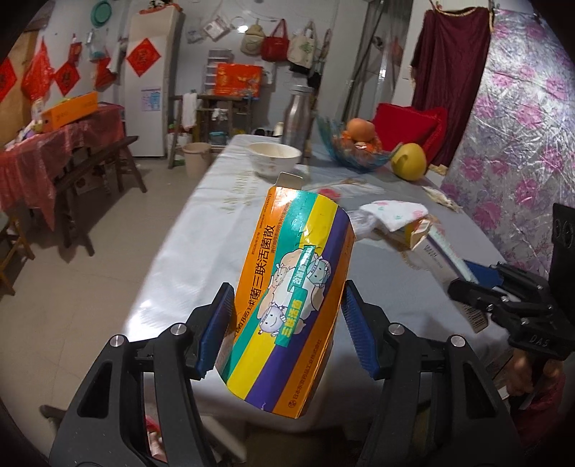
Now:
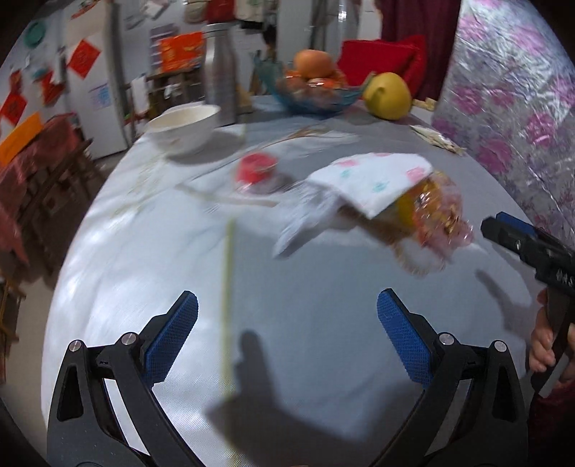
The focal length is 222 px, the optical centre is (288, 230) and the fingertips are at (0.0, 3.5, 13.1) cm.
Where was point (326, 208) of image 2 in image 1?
[369, 224]
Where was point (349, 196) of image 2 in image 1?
[382, 219]
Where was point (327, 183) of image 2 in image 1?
[370, 211]
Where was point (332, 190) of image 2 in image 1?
[373, 216]
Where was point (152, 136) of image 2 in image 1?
[256, 158]
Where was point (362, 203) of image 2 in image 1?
[388, 224]
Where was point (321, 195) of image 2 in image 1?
[366, 218]
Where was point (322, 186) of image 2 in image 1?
[368, 213]
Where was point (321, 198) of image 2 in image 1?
[366, 219]
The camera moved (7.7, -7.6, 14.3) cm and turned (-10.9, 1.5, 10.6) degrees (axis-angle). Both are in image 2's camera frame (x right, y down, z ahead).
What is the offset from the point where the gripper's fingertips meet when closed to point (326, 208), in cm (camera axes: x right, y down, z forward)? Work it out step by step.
Same point in image 1: (369, 224)
Lens distortion: small
Corrected for the turn = (369, 224) rotated by (10.9, -1.5, -10.6) degrees = (358, 167)
Parallax in y = 167 − 208 = -41 px
Pixels from centre = 167 − 230 = -63 px
Depth = (focal length × move down − pixels from centre × move ahead) ÷ parallax = (222 × (-7.6) − (-63) × 14.3) ÷ (-41) = (-1687.2 − (-900.9)) ÷ (-41) = -786.3 ÷ (-41) = 19.2 cm
Right of the camera = (x − centre x) × depth ÷ focal length = (326 − 288) × 19.2 ÷ 222 = 3.3 cm
Down from the camera = (y − centre y) × depth ÷ focal length = (208 − 230) × 19.2 ÷ 222 = -1.9 cm
Offset = (right, down, depth) − fingertips = (3.3, -1.9, 19.2) − (0.0, 3.5, 13.1) = (3.3, -5.4, 6.1) cm
Would closing now pinch that exact spot? no
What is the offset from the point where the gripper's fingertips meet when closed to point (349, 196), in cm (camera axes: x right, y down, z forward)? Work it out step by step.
Same point in image 1: (382, 219)
Lens distortion: small
Corrected for the turn = (382, 219) rotated by (10.9, -1.5, -10.6) degrees = (371, 159)
Parallax in y = 159 − 196 = -37 px
Pixels from centre = 159 − 230 = -71 px
Depth = (focal length × move down − pixels from centre × move ahead) ÷ parallax = (222 × (-7.6) − (-71) × 14.3) ÷ (-37) = (-1687.2 − (-1015.3)) ÷ (-37) = -671.9 ÷ (-37) = 18.2 cm
Right of the camera ≈ 5.1 cm
Down from the camera ≈ -2.9 cm
Offset = (right, down, depth) − fingertips = (5.1, -2.9, 18.2) − (0.0, 3.5, 13.1) = (5.1, -6.4, 5.1) cm
Would closing now pinch that exact spot? no
